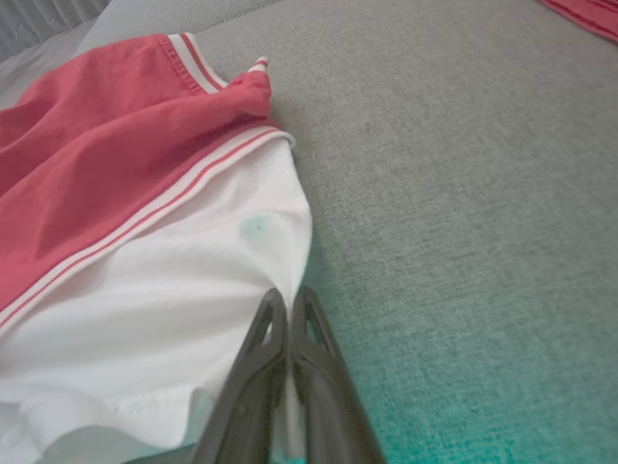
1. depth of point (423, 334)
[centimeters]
It's roughly 10.0 cm from the lens.
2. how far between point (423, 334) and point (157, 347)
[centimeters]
About 7.6 cm apart.
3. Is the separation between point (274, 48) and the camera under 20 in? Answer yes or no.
Yes
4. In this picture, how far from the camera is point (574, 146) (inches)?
Maybe 5.1 in.
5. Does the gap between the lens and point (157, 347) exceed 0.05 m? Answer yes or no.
Yes
